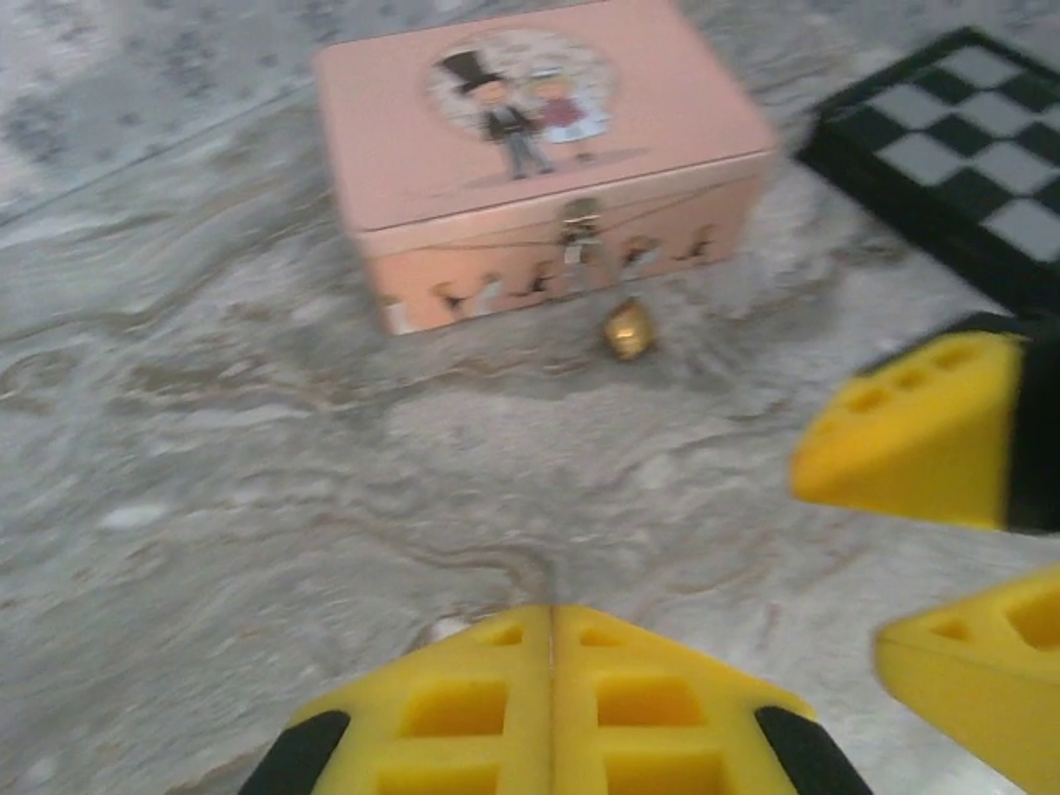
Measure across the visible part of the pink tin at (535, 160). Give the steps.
Actual size ≈ 24.0 cm
Opposite edges: (337, 194), (766, 121)
Size in pixels = √((766 - 337)² + (194 - 121)²) = 435 px
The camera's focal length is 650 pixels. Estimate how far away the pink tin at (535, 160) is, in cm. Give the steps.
Distance from the camera = focal length × actual size / size in pixels = 650 × 24.0 / 435 = 35.9 cm
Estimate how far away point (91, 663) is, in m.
0.29
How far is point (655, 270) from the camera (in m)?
0.41
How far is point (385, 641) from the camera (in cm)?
30.0
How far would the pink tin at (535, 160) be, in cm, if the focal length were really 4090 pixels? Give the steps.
Distance from the camera = focal length × actual size / size in pixels = 4090 × 24.0 / 435 = 225.7 cm
